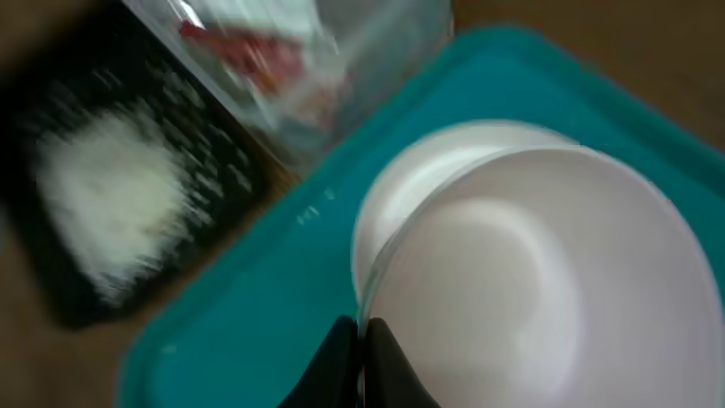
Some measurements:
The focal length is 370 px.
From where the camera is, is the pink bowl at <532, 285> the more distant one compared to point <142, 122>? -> No.
